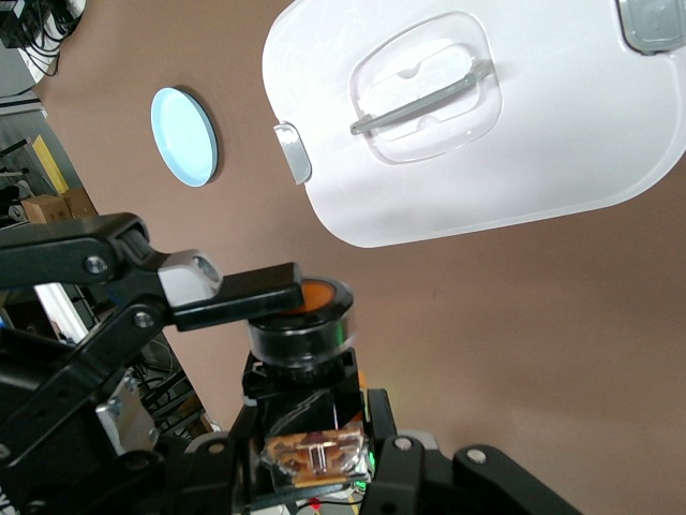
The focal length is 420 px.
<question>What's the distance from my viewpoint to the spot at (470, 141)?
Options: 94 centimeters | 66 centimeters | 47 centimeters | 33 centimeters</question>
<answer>33 centimeters</answer>
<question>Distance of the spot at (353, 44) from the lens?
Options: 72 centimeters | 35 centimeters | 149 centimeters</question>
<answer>35 centimeters</answer>
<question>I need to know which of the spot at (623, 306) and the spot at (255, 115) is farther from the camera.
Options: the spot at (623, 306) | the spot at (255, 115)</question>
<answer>the spot at (255, 115)</answer>
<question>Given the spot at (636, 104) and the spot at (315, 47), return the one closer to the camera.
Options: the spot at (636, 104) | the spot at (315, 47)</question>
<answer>the spot at (636, 104)</answer>
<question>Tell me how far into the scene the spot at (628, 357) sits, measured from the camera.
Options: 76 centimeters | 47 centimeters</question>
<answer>47 centimeters</answer>
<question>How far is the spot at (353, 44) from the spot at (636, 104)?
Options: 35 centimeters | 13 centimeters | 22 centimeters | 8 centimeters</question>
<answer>22 centimeters</answer>
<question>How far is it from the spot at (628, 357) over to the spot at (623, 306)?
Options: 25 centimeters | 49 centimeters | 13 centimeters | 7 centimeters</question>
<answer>7 centimeters</answer>
